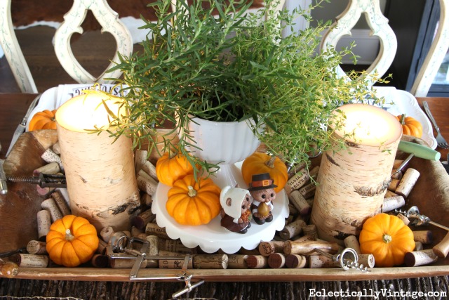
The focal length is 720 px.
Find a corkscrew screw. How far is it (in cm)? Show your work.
Position in the image: (41, 180)
Endpoints: (6, 178), (66, 182)
Size in pixels = √((66 - 6)² + (182 - 178)²) = 60 px
Actual size ≈ 8.9 cm
Depth = focal length · actual size / size in pixels = 720 · 8.9 / 60 = 106.8 cm
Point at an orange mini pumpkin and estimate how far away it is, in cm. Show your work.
Position in the image: (386, 239)
Endpoints: (363, 223), (405, 253)
Size in pixels = √((405 - 363)² + (253 - 223)²) = 52 px
Actual size ≈ 7.0 cm
Depth = focal length · actual size / size in pixels = 720 · 7.0 / 52 = 96.9 cm
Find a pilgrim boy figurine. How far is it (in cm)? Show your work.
Position in the image: (262, 197)
Endpoints: (262, 173), (262, 223)
Size in pixels = 223 - 173 = 50 px
Actual size ≈ 6.8 cm
Depth = focal length · actual size / size in pixels = 720 · 6.8 / 50 = 97.9 cm
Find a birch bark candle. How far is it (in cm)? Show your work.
Position in the image: (97, 161)
Endpoints: (80, 95), (116, 230)
Size in pixels = √((116 - 80)² + (230 - 95)²) = 140 px
Actual size ≈ 19.7 cm
Depth = focal length · actual size / size in pixels = 720 · 19.7 / 140 = 101.3 cm
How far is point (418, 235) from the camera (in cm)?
103.2
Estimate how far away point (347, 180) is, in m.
0.99
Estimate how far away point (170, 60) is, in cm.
85.4
